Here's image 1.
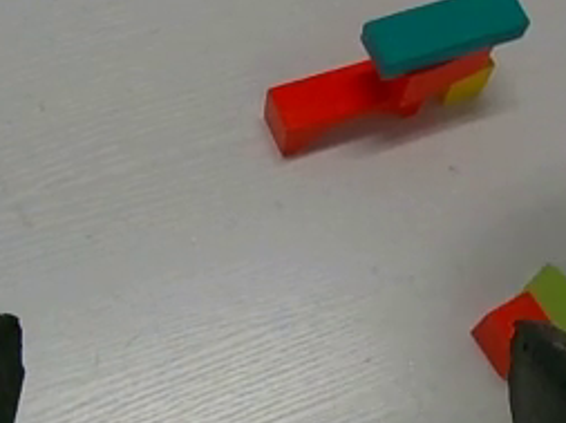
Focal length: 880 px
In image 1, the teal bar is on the right.
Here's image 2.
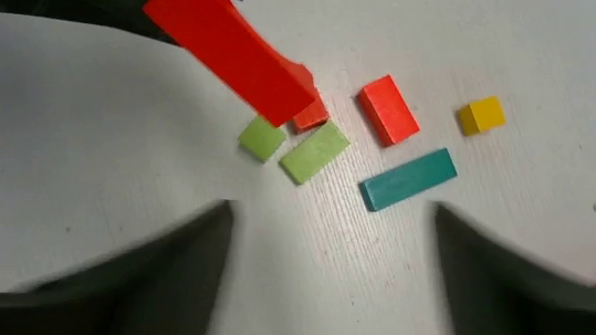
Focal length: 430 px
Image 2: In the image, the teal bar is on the right.
